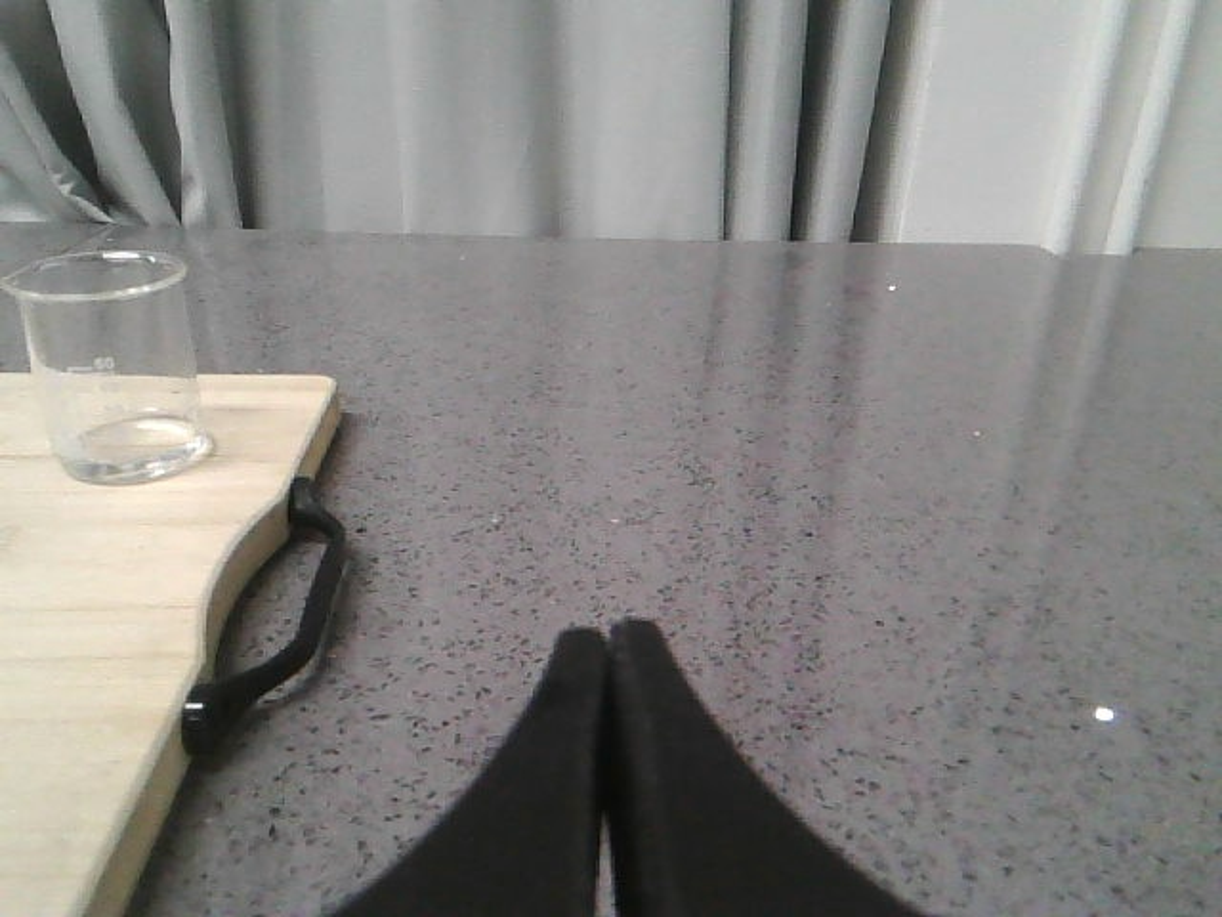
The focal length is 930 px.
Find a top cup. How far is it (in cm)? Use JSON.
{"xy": [104, 314], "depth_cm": 27.0}
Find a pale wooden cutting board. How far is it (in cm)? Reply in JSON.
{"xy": [121, 577], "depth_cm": 24.3}
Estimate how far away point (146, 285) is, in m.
0.294
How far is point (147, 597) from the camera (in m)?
0.236
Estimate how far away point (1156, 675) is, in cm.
25.3
